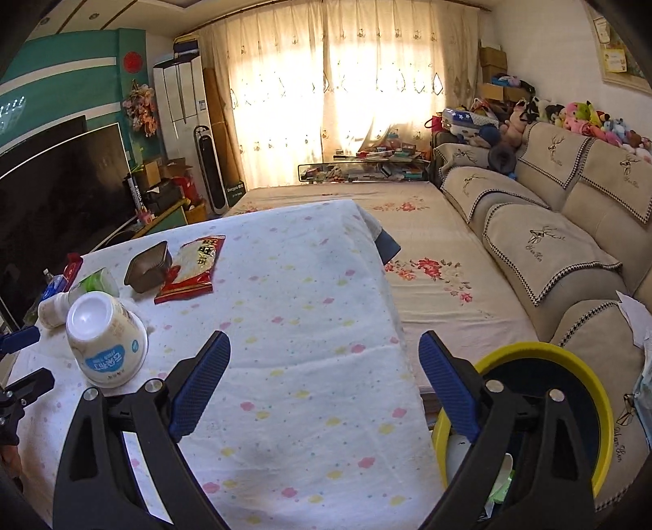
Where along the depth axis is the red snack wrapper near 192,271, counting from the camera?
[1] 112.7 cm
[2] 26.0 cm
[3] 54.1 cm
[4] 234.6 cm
[2]

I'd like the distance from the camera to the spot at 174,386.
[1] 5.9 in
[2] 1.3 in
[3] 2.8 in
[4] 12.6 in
[3]

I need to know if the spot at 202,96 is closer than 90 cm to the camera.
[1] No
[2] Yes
[1]

